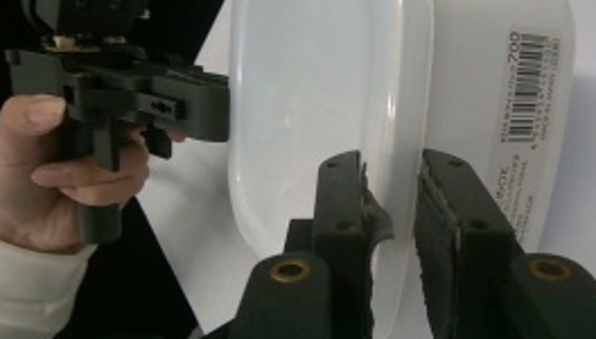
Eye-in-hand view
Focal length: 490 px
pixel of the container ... [323, 41]
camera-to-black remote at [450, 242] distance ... no black remote visible
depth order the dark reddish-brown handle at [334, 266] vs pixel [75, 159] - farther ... not found
